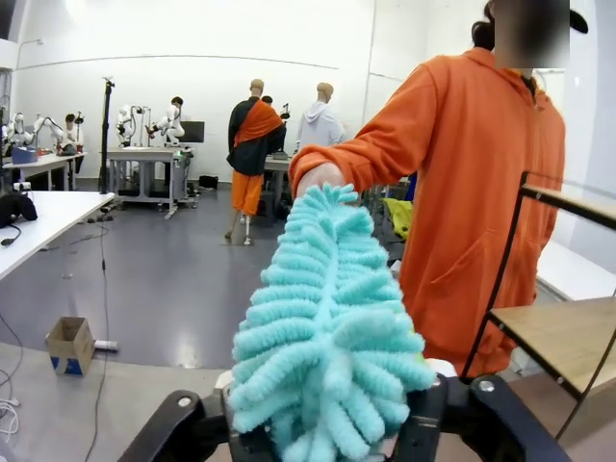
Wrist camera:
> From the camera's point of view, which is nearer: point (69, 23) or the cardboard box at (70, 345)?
cardboard box at (70, 345)
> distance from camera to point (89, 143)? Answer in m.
5.37
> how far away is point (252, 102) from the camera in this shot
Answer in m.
3.09
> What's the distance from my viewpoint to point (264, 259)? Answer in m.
3.21
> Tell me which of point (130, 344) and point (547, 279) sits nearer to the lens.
point (547, 279)
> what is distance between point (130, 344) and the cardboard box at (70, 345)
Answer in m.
0.44
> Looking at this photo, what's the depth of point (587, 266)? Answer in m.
1.24
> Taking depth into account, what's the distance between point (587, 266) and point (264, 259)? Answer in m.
2.60
